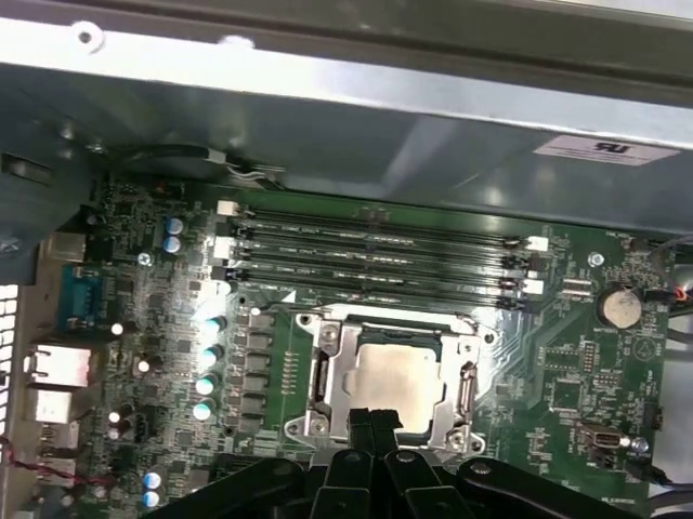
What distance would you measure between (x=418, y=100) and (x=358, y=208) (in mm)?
148

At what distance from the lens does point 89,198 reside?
0.559ft

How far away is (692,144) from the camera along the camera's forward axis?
7.0 centimetres

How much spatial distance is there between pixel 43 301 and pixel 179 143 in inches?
3.93

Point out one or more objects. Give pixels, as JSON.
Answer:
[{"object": "cpu cover", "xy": [344, 403]}]

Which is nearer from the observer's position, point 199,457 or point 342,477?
point 342,477

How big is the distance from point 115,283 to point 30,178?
0.09 meters

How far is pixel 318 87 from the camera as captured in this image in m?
0.07

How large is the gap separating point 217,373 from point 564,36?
0.20m

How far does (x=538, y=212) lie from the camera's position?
0.20 meters

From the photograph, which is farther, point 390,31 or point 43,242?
point 43,242

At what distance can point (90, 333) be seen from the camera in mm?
203

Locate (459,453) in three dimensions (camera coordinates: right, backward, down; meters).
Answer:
(0.058, -0.215, 0.095)

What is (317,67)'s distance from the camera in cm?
6.7

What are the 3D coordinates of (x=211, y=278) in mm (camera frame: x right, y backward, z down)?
(-61, -197, 6)

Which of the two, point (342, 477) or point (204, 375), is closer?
point (342, 477)

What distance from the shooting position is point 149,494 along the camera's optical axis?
0.676 feet

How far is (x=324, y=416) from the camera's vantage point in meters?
0.21
